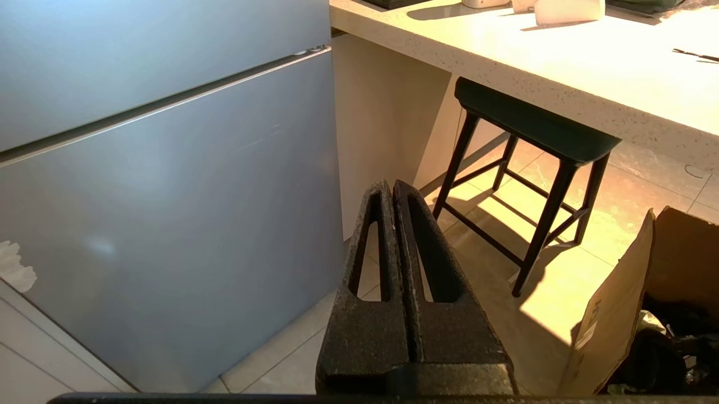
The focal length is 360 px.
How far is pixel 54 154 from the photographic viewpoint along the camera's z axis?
479mm

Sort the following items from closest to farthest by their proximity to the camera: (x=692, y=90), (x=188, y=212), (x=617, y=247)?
(x=692, y=90), (x=188, y=212), (x=617, y=247)

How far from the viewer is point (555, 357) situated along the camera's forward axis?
3.687ft

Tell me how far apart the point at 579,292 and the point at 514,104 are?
2.636ft

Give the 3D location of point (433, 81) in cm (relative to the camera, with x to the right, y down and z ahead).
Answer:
(24.9, -42.2, 122.5)

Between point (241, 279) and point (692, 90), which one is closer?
point (692, 90)

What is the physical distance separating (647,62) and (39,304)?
994 mm

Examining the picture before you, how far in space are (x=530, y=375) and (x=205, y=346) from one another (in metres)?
0.948

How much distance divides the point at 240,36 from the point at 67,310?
54.3cm

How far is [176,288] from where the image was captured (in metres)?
0.741

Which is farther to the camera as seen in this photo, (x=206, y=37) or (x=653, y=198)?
(x=653, y=198)

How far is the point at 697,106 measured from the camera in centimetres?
41.6

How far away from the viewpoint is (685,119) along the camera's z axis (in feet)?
1.293

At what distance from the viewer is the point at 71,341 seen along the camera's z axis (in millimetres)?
722

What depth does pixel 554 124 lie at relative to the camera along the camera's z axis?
83.3cm

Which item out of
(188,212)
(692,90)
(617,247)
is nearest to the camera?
(692,90)

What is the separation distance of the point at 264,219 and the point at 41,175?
415 millimetres

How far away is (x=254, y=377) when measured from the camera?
3.382 ft

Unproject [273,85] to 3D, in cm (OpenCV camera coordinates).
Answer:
(-16.6, -22.6, 67.7)

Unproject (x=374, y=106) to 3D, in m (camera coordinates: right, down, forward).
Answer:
(0.038, -0.287, 1.059)

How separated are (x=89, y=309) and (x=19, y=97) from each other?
0.377 metres

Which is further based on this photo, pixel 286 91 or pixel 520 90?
pixel 286 91

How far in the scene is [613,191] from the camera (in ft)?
5.322
